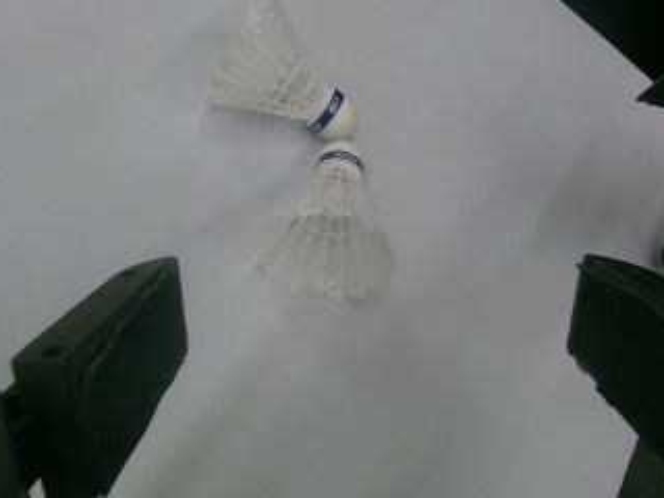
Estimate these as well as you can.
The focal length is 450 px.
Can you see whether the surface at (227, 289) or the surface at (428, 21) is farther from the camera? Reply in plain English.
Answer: Of the surface at (227, 289) and the surface at (428, 21), the one farther from the camera is the surface at (428, 21).
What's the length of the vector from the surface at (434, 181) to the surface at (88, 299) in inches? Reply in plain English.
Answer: The 3D distance between the surface at (434, 181) and the surface at (88, 299) comes to 9.0 in.
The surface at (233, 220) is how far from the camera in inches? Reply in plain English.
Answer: Relative to the camera, the surface at (233, 220) sits at a depth of 8.9 in.
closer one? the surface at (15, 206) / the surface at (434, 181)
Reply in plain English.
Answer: Between the surface at (15, 206) and the surface at (434, 181), the lens is nearest to the surface at (15, 206).
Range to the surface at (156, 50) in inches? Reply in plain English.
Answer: The surface at (156, 50) sits 9.7 in from the camera.
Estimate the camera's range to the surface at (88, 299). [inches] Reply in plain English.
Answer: The z-distance from the camera to the surface at (88, 299) is 3.0 in.
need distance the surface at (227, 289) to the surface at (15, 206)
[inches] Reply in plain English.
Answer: distance from the surface at (227, 289) to the surface at (15, 206) is roughly 3.9 in
